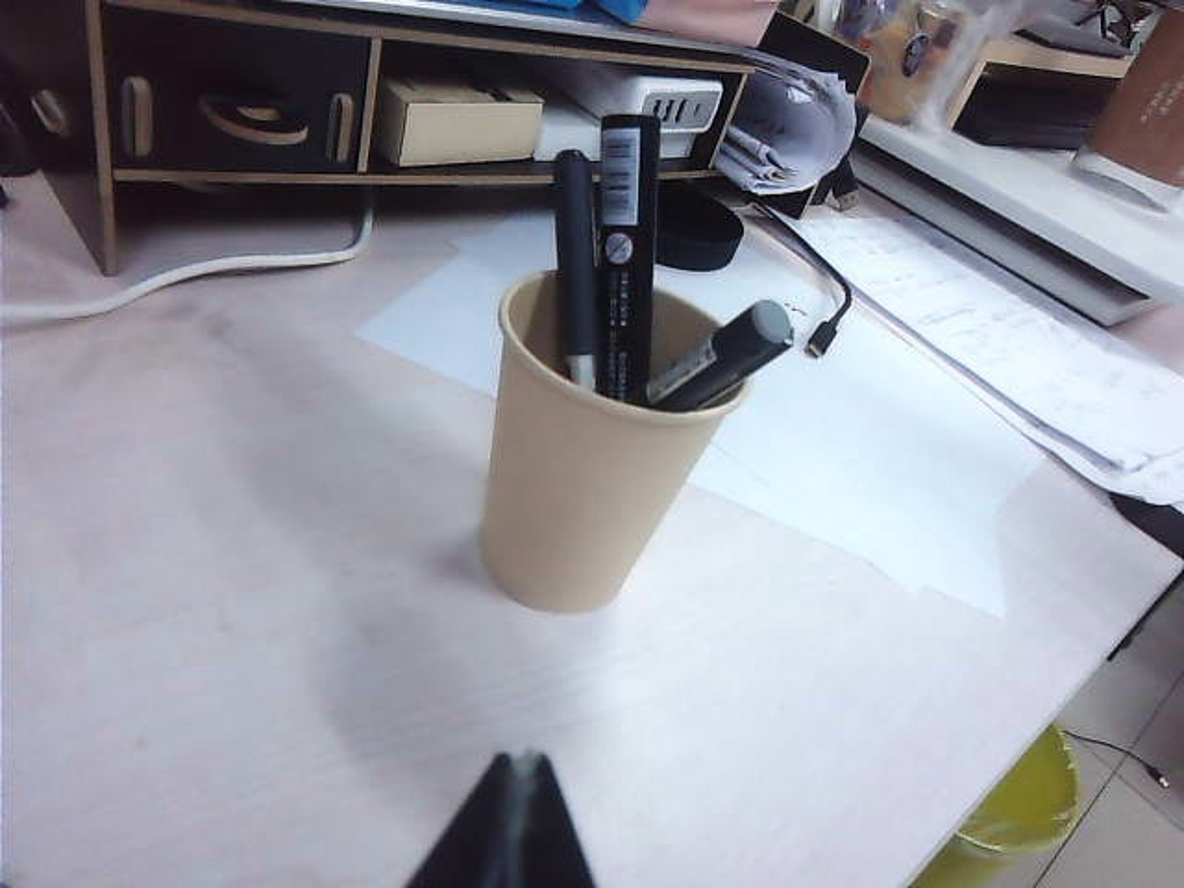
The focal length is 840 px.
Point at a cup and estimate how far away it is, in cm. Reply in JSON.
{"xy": [589, 470], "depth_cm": 22.1}
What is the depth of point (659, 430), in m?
0.210
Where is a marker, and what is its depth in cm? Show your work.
Position in the image: (759, 333)
Edges: (704, 341), (737, 386)
Size in pixels = √((737 − 704)² + (386 − 341)²) = 56 px
Real size ≈ 1.4 cm
Distance = focal length × real size / size in pixels = 840 × 1.4 / 56 = 21.0 cm
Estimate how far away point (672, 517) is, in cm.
32.9
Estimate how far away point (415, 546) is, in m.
0.279
